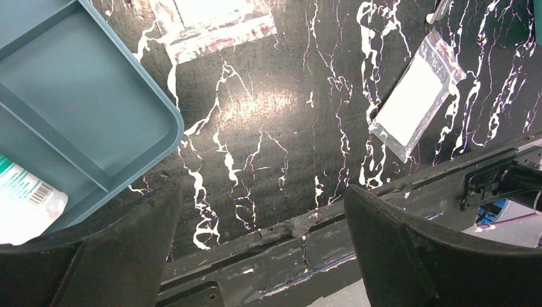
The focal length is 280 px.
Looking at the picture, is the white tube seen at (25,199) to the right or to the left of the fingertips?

left

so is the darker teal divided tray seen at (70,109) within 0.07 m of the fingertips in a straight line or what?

no

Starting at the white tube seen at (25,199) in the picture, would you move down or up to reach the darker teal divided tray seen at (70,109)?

up

